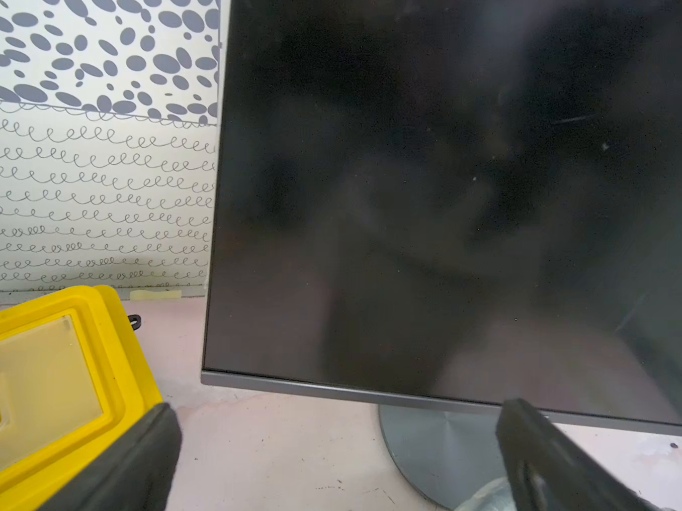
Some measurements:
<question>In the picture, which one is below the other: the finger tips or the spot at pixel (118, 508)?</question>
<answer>The spot at pixel (118, 508).</answer>
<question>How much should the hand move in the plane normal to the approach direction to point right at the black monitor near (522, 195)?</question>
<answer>Right by 96 mm, then up by 22 mm.</answer>
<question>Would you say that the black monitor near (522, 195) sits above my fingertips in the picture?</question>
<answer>Yes.</answer>
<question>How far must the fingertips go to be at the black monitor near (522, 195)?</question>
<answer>143 mm.</answer>
